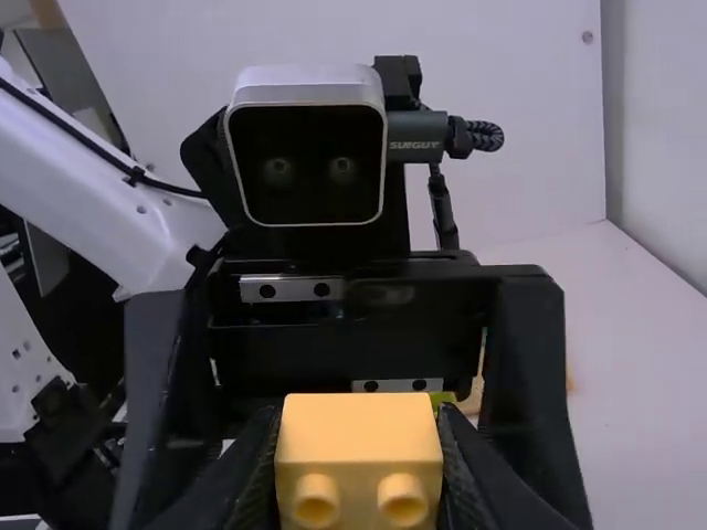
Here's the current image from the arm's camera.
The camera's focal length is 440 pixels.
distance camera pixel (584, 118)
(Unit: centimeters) 70 cm
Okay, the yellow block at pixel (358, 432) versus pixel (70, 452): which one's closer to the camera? the yellow block at pixel (358, 432)
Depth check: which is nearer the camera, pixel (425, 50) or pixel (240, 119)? pixel (240, 119)
